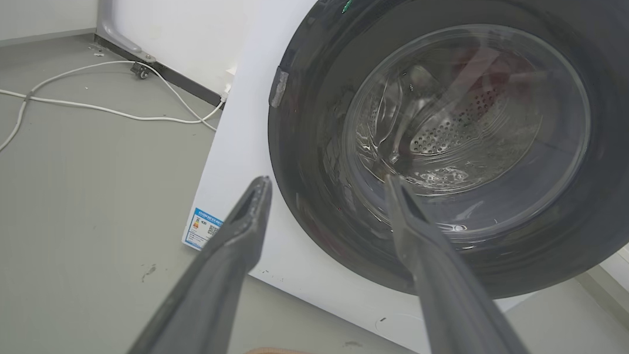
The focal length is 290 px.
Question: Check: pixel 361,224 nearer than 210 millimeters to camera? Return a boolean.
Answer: false

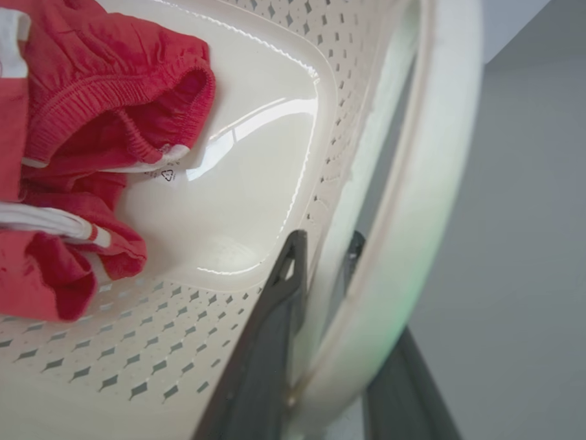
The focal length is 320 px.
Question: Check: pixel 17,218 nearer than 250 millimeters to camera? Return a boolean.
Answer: true

